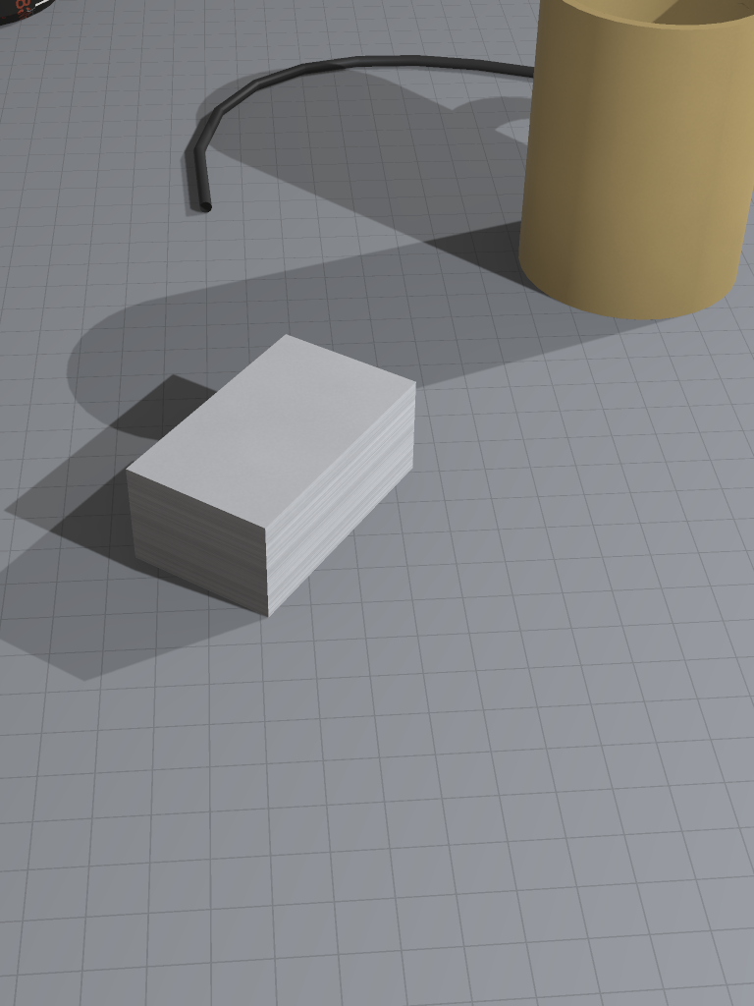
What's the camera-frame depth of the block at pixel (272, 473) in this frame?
Around 36.8 centimeters.
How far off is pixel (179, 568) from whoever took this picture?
Around 37.9 centimeters.
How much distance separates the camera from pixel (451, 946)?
Around 30.3 centimeters.
